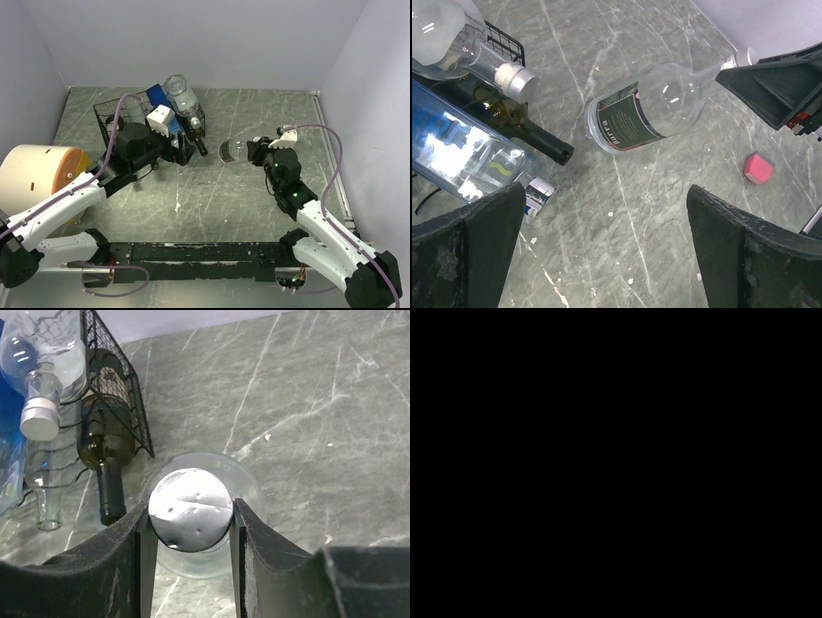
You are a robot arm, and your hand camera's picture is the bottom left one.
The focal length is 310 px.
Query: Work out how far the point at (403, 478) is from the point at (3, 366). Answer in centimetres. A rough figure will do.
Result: 45 centimetres
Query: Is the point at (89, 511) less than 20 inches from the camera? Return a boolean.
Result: true
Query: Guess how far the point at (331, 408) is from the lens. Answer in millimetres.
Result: 391 millimetres
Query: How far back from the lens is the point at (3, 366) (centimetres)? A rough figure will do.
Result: 33 centimetres
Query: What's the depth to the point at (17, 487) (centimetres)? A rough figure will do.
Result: 30 centimetres
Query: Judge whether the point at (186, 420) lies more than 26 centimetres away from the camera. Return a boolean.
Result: true
